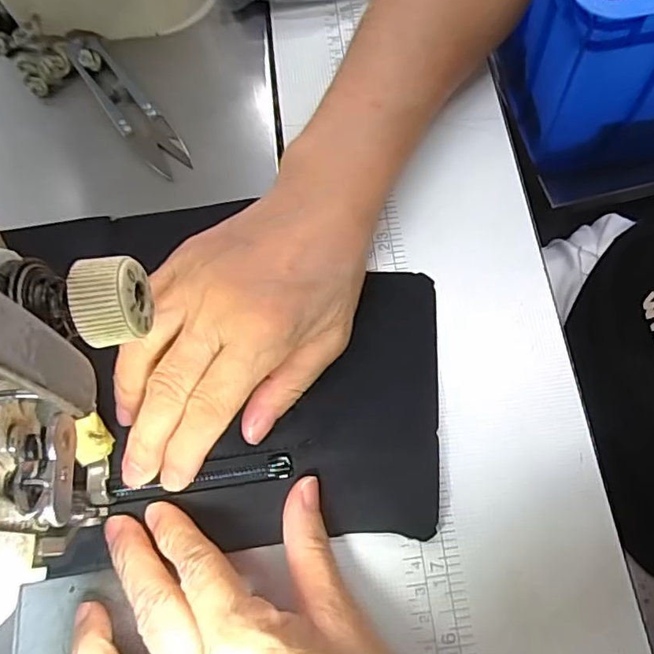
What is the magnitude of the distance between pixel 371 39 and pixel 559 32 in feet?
0.913

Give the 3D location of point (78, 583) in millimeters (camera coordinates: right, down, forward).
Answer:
(-99, 102, 225)

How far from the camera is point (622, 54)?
0.418 metres

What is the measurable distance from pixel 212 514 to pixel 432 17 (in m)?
0.240

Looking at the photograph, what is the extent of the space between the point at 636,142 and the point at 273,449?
50.6 cm

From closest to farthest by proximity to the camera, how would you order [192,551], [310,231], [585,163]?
[192,551]
[310,231]
[585,163]

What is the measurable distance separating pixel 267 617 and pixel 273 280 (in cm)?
11.6

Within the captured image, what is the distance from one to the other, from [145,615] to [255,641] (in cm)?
4.9

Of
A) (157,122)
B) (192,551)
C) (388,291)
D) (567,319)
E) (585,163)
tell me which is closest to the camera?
(192,551)

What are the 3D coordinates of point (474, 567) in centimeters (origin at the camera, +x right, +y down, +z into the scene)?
(5.9, 9.6, 21.1)

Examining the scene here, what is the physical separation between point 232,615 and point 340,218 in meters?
0.152

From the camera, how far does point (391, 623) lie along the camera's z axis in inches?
8.24

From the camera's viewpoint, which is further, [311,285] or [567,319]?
[567,319]

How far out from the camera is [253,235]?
22.4 cm

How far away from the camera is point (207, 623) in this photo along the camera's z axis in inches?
6.85

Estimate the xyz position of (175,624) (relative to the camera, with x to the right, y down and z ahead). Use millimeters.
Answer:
(-50, 99, 185)

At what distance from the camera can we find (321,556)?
0.662 feet

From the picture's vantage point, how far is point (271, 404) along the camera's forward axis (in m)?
0.226

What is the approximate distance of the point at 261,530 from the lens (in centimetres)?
22.3

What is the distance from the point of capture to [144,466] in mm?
225

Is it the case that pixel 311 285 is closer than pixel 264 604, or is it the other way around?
pixel 264 604

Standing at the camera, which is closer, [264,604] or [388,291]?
[264,604]

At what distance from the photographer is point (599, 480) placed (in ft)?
0.713
